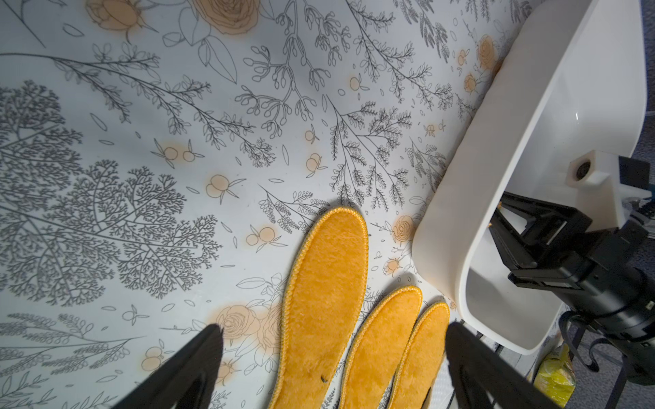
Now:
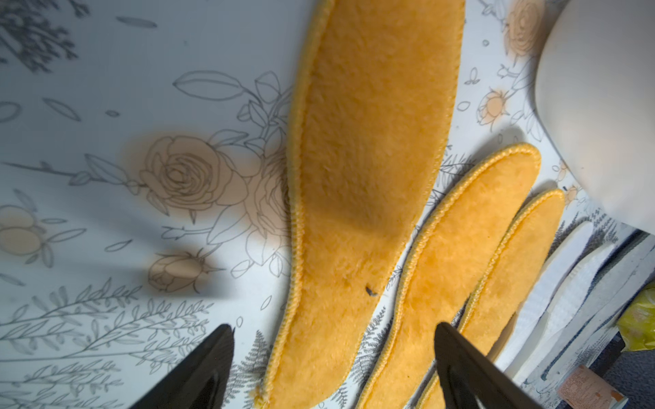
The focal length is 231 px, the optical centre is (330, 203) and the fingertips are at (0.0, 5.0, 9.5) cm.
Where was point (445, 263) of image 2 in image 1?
[372, 356]
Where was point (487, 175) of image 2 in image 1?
[390, 303]
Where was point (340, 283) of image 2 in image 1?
[305, 375]
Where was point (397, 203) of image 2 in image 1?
[339, 325]
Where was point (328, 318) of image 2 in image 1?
[297, 399]
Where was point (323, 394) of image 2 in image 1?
out of view
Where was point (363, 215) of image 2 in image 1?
[319, 335]
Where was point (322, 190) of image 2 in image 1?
[298, 325]
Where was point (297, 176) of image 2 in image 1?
[285, 319]
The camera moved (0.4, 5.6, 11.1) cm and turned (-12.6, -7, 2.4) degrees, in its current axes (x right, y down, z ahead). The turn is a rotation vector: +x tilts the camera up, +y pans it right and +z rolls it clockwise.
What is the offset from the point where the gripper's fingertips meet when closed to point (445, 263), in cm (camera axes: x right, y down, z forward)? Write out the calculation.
Same point in image 1: (372, 356)
Lens distortion: small
Corrected for the turn = (372, 356) rotated by (12.6, 7, -2.4) degrees = (401, 292)
Shift in x = 401 - 445 = -44 px
Pixels from centre = 401 - 330 = 71 px
Depth = (focal length · move right - pixels from centre · move ahead) / shift = (231 · 0.4 - 71 · 11.1) / (-44) = (92.4 - 788.1) / (-44) = -695.7 / (-44) = 15.8 cm
Right of the camera ≈ 7.9 cm
Down from the camera ≈ 3.9 cm
From the fingertips = (right, down, depth) - fingertips = (7.9, 3.9, 15.8) - (0.0, 5.0, 9.5) = (7.9, -1.1, 6.3) cm
Between the fingers? no
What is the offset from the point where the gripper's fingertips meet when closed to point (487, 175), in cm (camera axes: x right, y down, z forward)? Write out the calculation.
Same point in image 1: (390, 303)
Lens distortion: small, but non-square pixels can throw off triangulation
Depth by eye ≈ 13.4 cm
Right of the camera = (x - centre x) · depth / focal length = (487 - 330) · 13.4 / 231 = 9.1 cm
Down from the camera = (y - centre y) · depth / focal length = (175 - 203) · 13.4 / 231 = -1.6 cm
From the fingertips = (right, down, depth) - fingertips = (9.1, -1.6, 13.4) - (0.0, 5.0, 9.5) = (9.1, -6.6, 3.9) cm
Between the fingers? no
